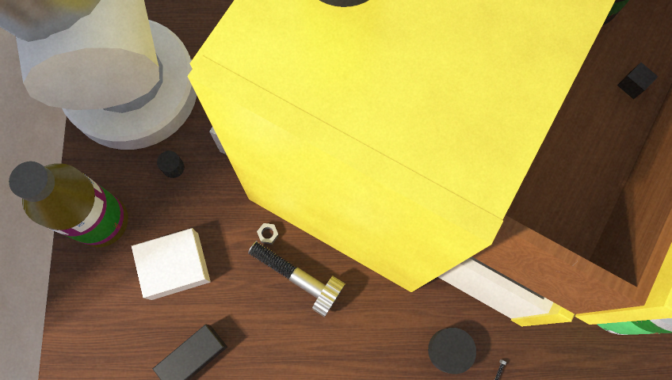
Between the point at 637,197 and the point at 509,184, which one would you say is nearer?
the point at 509,184

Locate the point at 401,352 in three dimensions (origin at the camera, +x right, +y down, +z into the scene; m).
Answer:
(0.065, 0.163, 0.599)

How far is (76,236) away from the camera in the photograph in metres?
0.56

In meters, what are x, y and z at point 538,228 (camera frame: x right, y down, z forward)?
(0.159, 0.030, 0.470)

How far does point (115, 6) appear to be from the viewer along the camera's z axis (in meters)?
0.48

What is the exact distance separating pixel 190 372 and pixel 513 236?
0.34 metres

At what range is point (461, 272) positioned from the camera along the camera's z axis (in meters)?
0.53

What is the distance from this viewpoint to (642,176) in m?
0.45

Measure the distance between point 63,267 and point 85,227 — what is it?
0.319ft

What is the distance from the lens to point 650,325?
51.7cm

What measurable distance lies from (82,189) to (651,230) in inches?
17.32

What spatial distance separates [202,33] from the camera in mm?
682

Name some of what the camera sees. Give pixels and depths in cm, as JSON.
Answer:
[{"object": "bottle", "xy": [69, 203], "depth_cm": 50.3}, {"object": "bolt", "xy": [300, 278], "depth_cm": 58.8}, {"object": "nut", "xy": [265, 227], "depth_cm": 61.7}, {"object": "cap", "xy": [452, 351], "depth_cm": 58.0}]

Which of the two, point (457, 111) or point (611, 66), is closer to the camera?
point (457, 111)

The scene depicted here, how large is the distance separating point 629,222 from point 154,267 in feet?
1.38

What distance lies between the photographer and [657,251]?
0.37m

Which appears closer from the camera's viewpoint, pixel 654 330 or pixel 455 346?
pixel 654 330

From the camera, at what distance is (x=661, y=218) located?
1.249 ft
